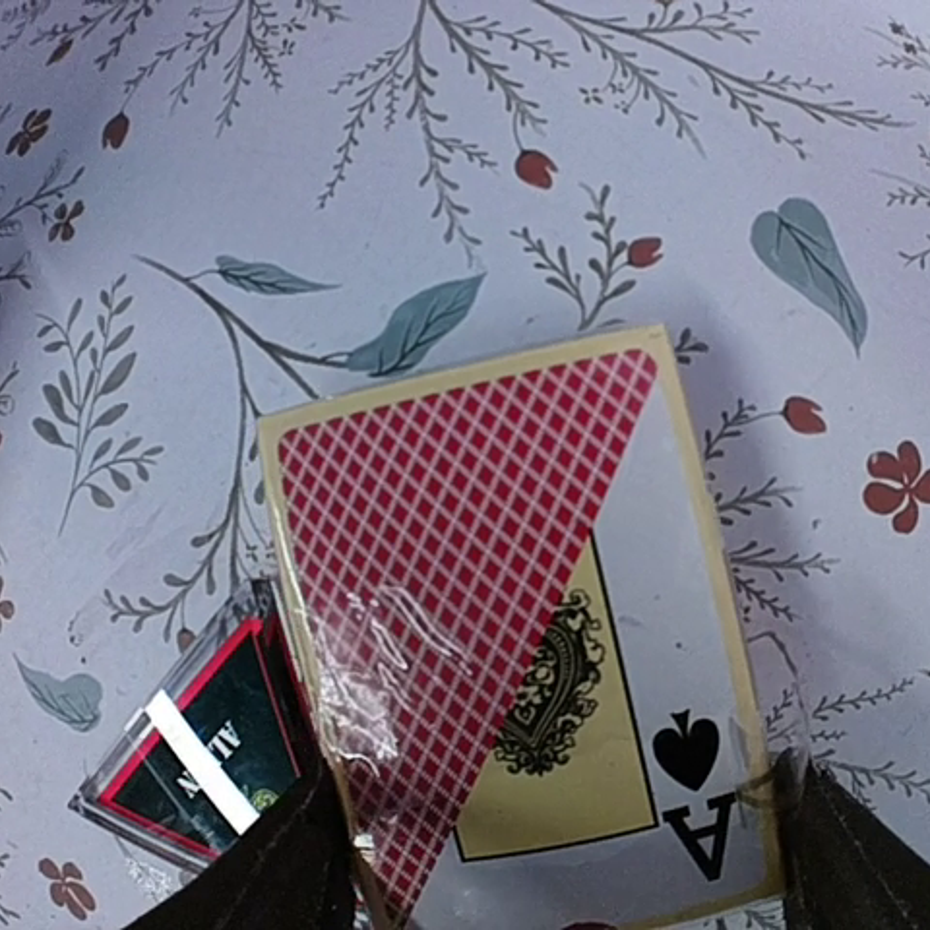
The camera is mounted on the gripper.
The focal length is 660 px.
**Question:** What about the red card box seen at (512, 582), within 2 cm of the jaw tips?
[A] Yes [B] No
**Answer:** B

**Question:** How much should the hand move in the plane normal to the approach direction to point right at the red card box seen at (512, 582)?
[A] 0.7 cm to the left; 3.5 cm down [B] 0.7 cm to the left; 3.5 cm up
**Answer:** B

